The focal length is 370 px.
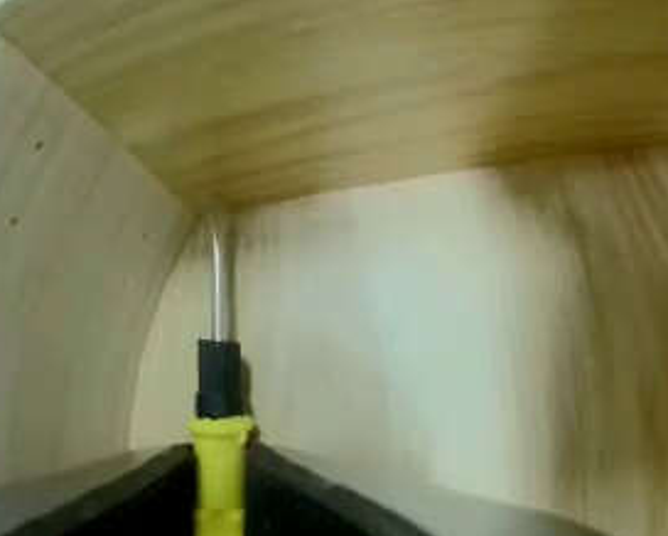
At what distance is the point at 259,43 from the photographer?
0.220ft

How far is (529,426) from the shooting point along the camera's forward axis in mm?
105

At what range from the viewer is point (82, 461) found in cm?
10.2

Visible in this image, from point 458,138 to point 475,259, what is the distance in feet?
0.12

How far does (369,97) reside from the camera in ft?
0.29

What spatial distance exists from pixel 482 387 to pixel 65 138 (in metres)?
0.13

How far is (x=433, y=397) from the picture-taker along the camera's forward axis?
0.361 feet

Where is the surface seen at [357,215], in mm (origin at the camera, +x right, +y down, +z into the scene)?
(8, -18, 128)

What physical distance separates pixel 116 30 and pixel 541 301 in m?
0.13

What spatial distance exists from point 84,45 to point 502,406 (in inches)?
5.45

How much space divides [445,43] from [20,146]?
9.4cm

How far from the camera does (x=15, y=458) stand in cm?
7.8

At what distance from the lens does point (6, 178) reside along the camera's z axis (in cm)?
5.6

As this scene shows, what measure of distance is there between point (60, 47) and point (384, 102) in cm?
7.5

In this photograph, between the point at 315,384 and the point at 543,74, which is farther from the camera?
the point at 315,384

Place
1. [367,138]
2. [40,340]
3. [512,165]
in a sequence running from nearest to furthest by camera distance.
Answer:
[40,340] < [367,138] < [512,165]

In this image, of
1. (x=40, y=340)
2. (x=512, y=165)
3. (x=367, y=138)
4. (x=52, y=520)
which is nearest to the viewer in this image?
(x=52, y=520)

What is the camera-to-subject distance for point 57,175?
70 millimetres

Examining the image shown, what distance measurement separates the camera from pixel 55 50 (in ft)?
0.17

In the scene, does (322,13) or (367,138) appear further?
(367,138)

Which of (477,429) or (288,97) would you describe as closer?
(288,97)

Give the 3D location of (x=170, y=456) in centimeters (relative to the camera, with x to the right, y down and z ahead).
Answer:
(-4.4, 5.5, 9.2)

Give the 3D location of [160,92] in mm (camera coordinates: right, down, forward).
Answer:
(-37, -41, 73)
